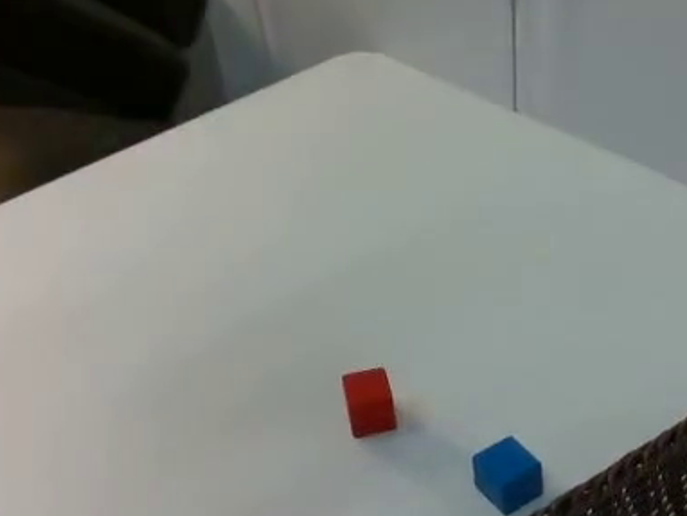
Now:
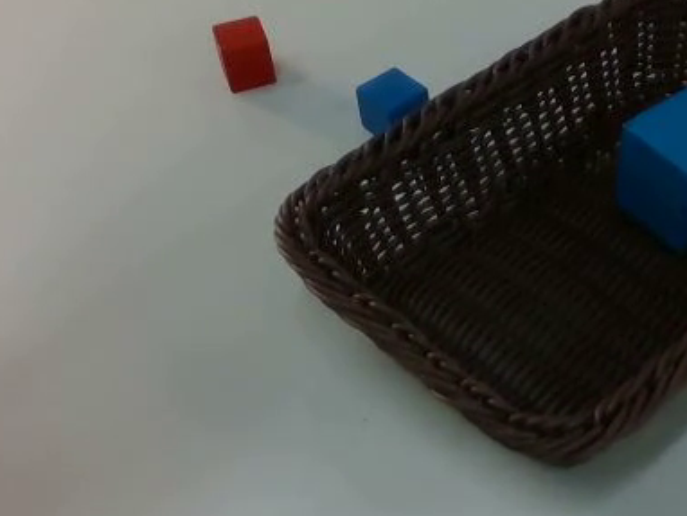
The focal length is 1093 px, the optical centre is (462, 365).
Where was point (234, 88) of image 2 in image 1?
[357, 434]
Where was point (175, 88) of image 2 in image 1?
[300, 427]
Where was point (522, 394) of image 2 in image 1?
out of view
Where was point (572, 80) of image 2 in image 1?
[684, 478]
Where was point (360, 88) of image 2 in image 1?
[476, 456]
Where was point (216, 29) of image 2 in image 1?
[345, 379]
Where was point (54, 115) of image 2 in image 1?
[186, 448]
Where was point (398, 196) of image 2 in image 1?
out of view
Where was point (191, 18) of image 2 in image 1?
[321, 351]
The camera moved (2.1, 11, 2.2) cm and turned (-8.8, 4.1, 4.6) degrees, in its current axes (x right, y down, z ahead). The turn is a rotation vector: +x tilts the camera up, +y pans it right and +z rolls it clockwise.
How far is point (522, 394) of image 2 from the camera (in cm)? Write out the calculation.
Match in image 1: out of view, so can't triangulate
Estimated depth ~ 48.5 cm
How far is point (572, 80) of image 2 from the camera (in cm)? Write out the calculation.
Match in image 1: (684, 478)
Lens distortion: small
Corrected for the turn = (684, 478) rotated by (8.8, -4.1, -4.6) degrees = (605, 295)
Shift in y = 295 - 80 = 215 px
Pixels from centre = 295 - 365 = -70 px
Depth = (focal length * move down - pixels from centre * move ahead) / shift = (1093 * 11 - (-70) * 2.2) / 215 = (12023 - (-154)) / 215 = 12177 / 215 = 56.6 cm
